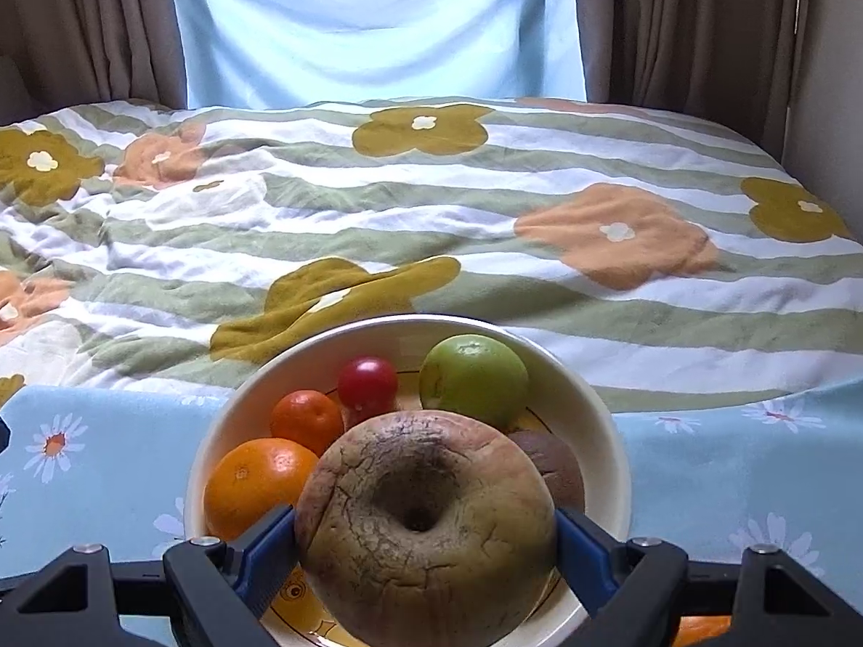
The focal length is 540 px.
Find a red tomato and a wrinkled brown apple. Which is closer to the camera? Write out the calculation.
Red tomato: at (369, 383), depth ≈ 27.7 cm
Wrinkled brown apple: at (425, 527), depth ≈ 12.0 cm
Compare the depths: 12.0 < 27.7
Closer: wrinkled brown apple
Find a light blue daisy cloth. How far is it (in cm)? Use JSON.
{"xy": [861, 475], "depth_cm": 23.9}
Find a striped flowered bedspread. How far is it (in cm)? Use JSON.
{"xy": [115, 245], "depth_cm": 82.0}
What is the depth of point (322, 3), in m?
1.17
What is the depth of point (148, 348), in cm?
62.0
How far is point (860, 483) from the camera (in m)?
0.23
